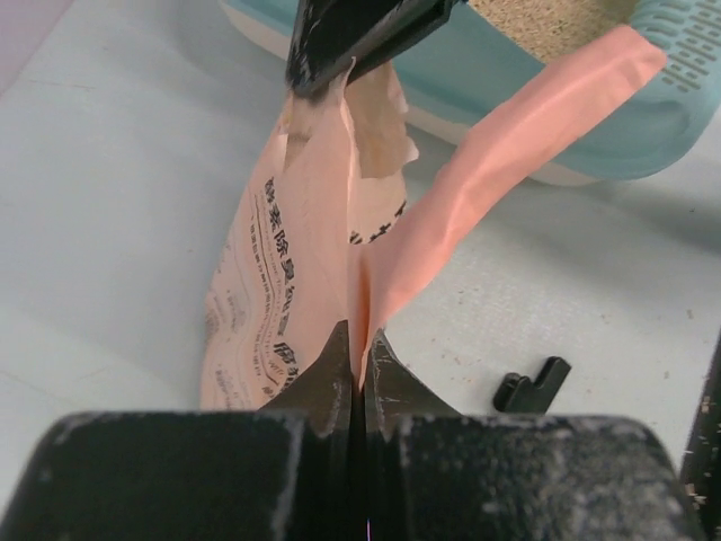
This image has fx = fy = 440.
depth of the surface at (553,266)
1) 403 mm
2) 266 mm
1) 403 mm
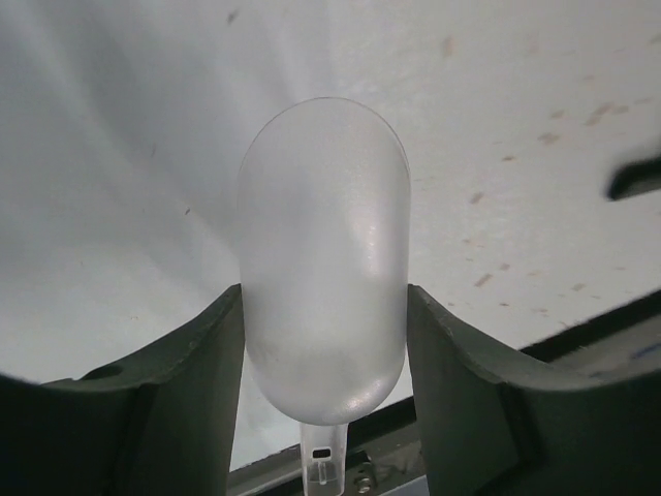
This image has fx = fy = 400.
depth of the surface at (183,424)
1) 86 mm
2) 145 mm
1) 86 mm
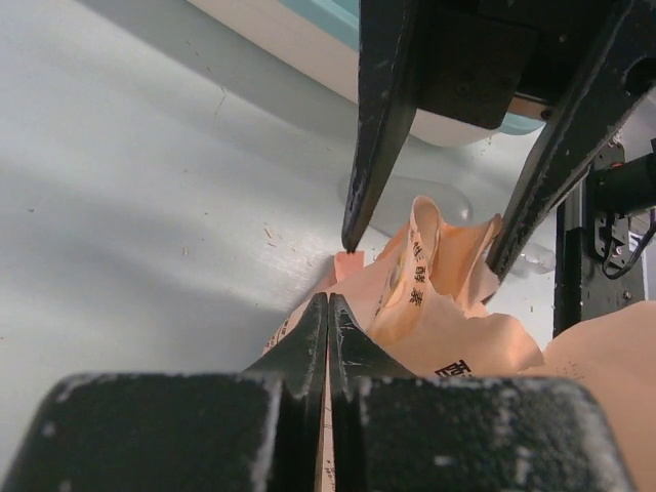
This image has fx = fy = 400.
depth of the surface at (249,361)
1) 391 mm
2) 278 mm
2) 278 mm
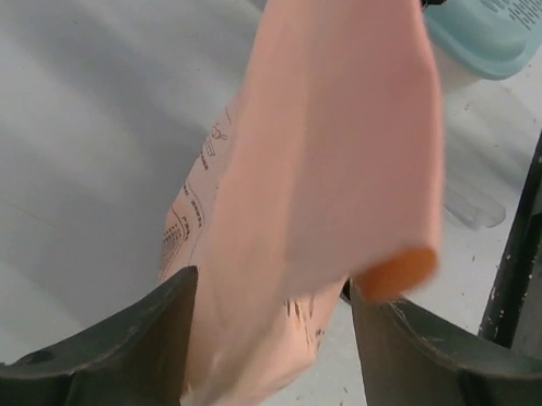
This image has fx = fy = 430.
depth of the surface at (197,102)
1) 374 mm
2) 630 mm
1) 374 mm
